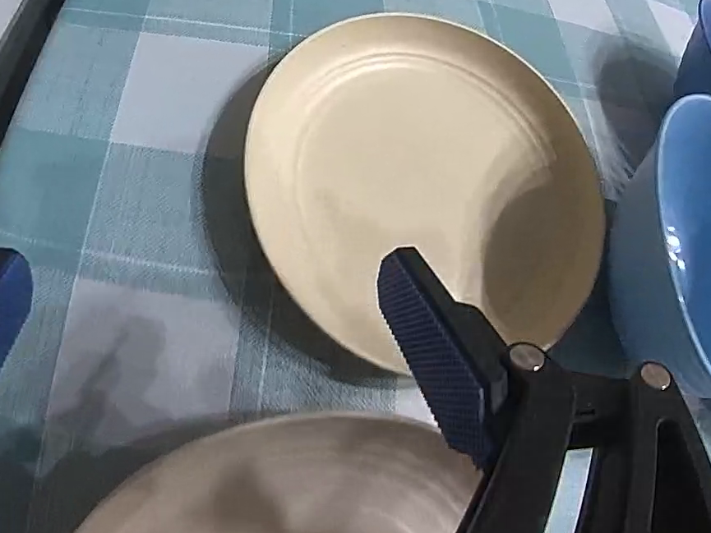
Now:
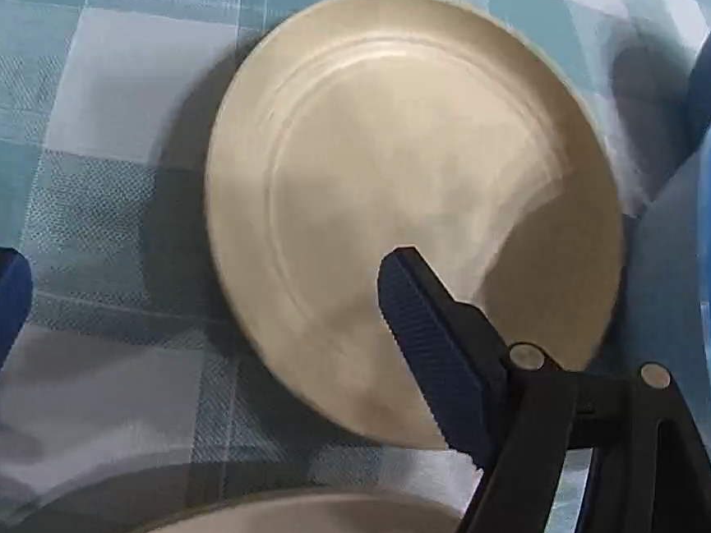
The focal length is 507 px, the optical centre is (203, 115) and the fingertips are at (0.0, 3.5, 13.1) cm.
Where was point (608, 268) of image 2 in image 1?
[592, 243]
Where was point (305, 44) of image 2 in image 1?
[322, 58]
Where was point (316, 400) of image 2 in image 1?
[346, 340]
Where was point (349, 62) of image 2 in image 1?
[361, 72]
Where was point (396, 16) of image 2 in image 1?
[399, 34]
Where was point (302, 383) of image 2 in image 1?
[333, 327]
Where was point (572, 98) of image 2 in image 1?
[558, 99]
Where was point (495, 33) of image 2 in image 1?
[485, 46]
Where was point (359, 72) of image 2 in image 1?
[369, 80]
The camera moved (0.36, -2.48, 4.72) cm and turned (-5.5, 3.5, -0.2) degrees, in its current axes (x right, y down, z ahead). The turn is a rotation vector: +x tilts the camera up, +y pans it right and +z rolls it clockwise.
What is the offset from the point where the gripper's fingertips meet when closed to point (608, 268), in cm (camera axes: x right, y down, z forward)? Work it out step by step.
In image 1: (592, 243)
Lens distortion: too large to triangulate
Depth by eye ≈ 16.4 cm
Right of the camera ≈ 18.0 cm
Down from the camera ≈ 6.8 cm
Offset = (right, down, depth) − fingertips = (18.0, 6.8, 16.4) − (0.0, 3.5, 13.1) = (18.0, 3.3, 3.3) cm
Between the fingers? no
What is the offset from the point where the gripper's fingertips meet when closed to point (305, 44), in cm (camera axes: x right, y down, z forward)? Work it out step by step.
In image 1: (322, 58)
Lens distortion: small
With the camera's turn undone = (322, 58) rotated by (5.5, -3.5, 0.2) degrees = (292, 9)
Disparity in y = 9 − 44 = -35 px
Pixels from centre = 9 − 115 = -106 px
Depth = (focal length × move down − pixels from centre × move ahead) / disparity = (507 × (-2.48) − (-106) × 4.72) / (-35) = (-1257.36 − (-500.32)) / (-35) = -757.04 / (-35) = 21.6 cm
Right of the camera = (x − centre x) × depth / focal length = (305 − 203) × 21.6 / 507 = 4.3 cm
Down from the camera = (y − centre y) × depth / focal length = (44 − 115) × 21.6 / 507 = -3.0 cm
Offset = (right, down, depth) − fingertips = (4.3, -3.0, 21.6) − (0.0, 3.5, 13.1) = (4.3, -6.5, 8.5) cm
Between the fingers? no
